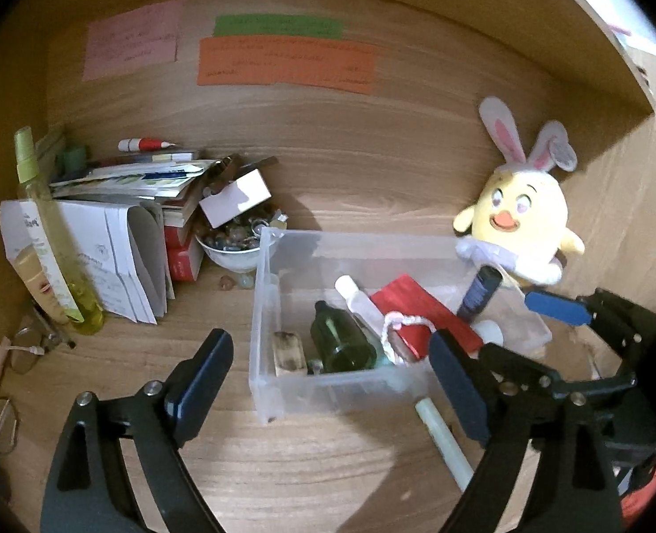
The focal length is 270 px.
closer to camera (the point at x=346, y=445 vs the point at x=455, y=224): the point at x=346, y=445
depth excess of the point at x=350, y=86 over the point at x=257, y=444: 10.4 cm
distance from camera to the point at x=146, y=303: 21.6 cm
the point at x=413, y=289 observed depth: 29.0 cm
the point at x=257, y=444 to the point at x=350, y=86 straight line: 37.5 cm
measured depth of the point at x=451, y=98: 29.3 cm
